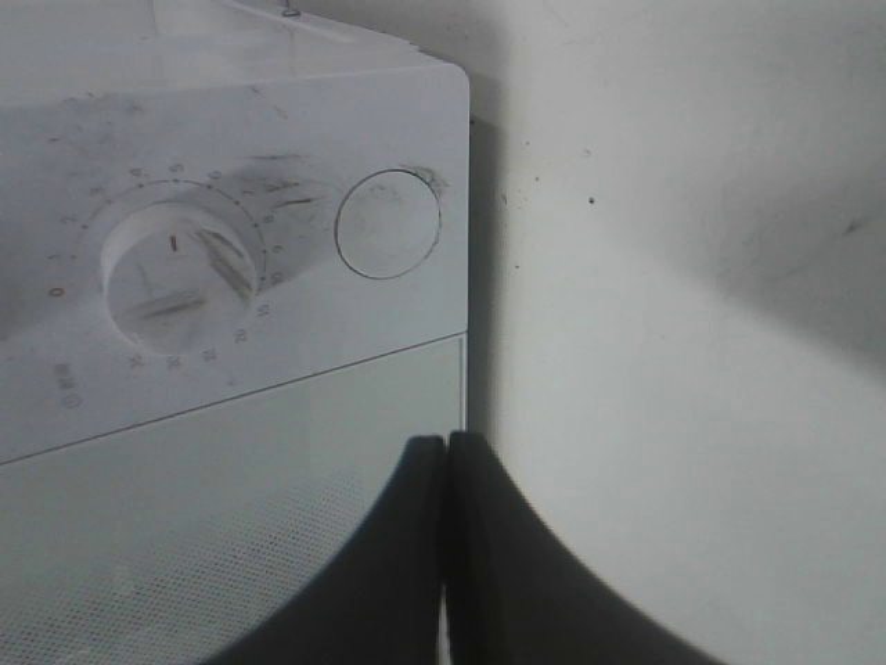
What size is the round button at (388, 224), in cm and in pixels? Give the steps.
True size ≈ 3.4 cm
Edge pixels: (388, 171), (388, 277)
Size in pixels = 277 − 171 = 106 px
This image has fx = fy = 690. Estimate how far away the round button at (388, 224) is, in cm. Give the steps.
Depth = focal length × true size ÷ size in pixels = 690 × 3.4 ÷ 106 = 22.1 cm
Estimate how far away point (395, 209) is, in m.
0.213
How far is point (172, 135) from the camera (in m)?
0.176
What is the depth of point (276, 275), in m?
0.203
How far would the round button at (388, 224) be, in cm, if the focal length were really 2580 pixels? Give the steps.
Depth = focal length × true size ÷ size in pixels = 2580 × 3.4 ÷ 106 = 82.8 cm
